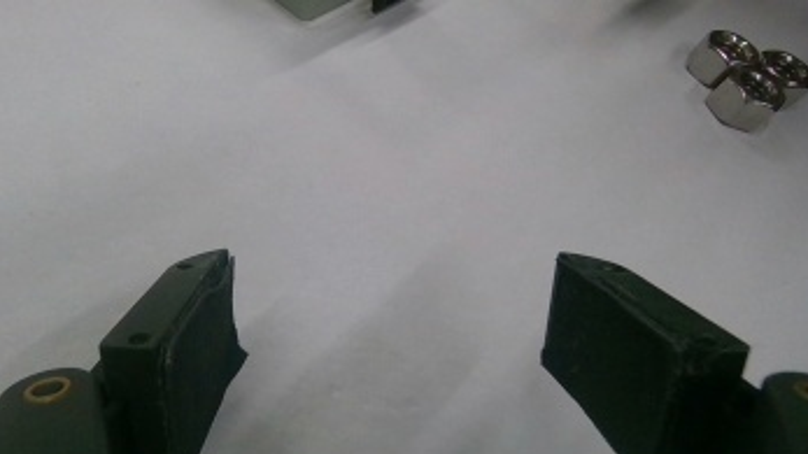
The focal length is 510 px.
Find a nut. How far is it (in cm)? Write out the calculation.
Pixel: (750, 75)
Opposite edges: (724, 123), (770, 77)
Apparent size = √((770 - 724)² + (123 - 77)²) = 65 px
Real size ≈ 2.3 cm
Distance = focal length × real size / apparent size = 510 × 2.3 / 65 = 18.0 cm
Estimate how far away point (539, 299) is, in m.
0.139
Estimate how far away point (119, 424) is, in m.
0.066
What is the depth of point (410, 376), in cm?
12.2
